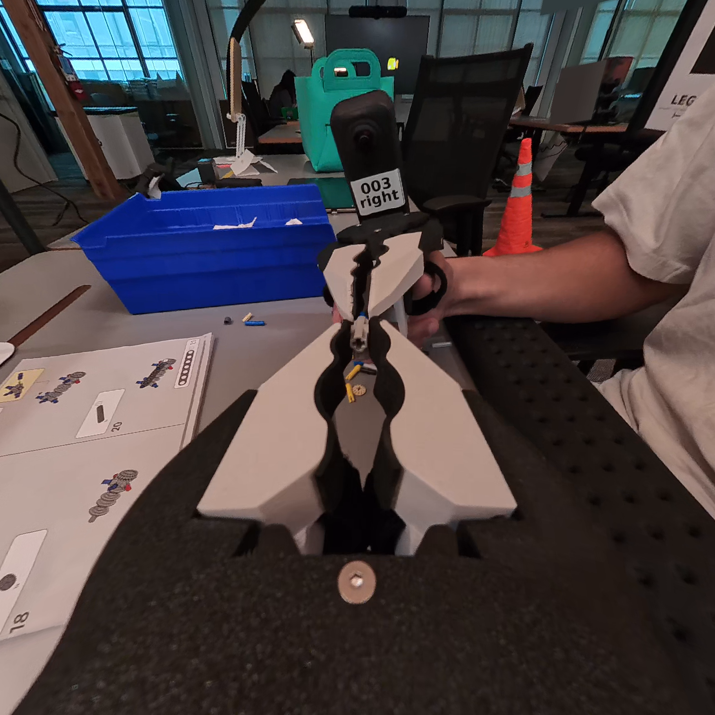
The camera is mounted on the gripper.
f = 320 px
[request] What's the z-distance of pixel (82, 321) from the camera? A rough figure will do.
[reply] 16 in
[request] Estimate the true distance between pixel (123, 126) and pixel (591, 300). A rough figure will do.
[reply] 219 in
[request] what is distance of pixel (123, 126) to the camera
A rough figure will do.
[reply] 157 in
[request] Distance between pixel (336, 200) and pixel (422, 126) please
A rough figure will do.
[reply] 25 in
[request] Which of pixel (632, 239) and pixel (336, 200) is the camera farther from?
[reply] Pixel (336, 200)
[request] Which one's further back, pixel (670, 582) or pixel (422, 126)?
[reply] Pixel (422, 126)
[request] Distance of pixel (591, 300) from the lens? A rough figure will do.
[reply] 13 in
